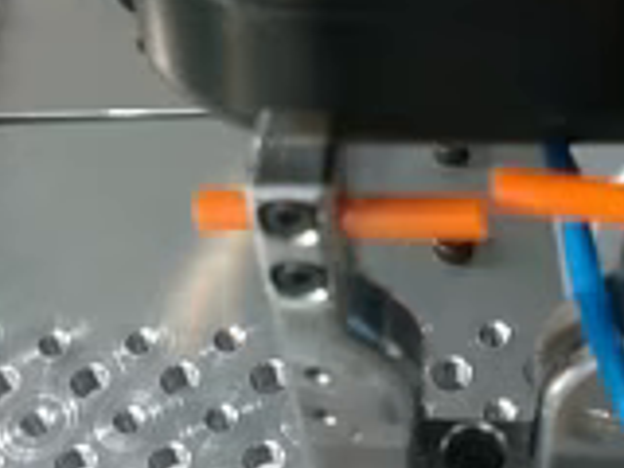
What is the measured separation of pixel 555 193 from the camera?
3.17 inches

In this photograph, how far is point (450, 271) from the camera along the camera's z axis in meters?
0.274

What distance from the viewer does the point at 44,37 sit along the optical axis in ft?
1.100

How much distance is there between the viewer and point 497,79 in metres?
0.083

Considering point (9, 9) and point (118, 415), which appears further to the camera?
point (9, 9)

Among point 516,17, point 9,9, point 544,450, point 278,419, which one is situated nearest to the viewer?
point 516,17

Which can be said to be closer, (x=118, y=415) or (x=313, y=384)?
(x=313, y=384)

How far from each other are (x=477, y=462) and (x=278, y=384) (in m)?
0.151

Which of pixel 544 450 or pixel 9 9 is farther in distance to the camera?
pixel 9 9

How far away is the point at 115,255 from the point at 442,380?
85 millimetres

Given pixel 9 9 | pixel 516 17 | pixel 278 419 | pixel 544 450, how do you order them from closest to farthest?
pixel 516 17 → pixel 544 450 → pixel 278 419 → pixel 9 9

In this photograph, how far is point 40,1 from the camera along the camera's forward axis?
34.4 cm

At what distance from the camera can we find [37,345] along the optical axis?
0.899ft

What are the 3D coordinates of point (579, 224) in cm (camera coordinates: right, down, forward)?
(2.1, -0.1, 9.3)

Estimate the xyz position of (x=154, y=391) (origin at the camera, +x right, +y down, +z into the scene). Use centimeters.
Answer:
(-3.5, 3.5, 26.3)

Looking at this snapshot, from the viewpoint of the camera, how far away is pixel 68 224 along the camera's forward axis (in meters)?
0.294

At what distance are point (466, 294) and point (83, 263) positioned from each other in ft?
0.300

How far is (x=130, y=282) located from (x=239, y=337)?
0.100ft

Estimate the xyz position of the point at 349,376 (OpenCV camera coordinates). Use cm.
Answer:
(0.3, 1.1, 9.5)

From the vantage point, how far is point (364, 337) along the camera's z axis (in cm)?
9.2

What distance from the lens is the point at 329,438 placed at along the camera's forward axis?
0.103 m

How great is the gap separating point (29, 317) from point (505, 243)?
0.112 metres
